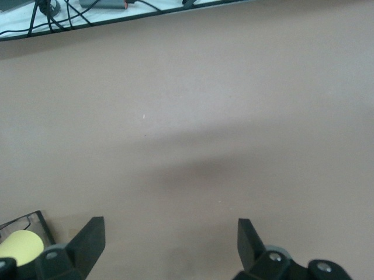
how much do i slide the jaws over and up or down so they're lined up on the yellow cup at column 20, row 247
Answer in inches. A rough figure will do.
left: 12 / down: 7
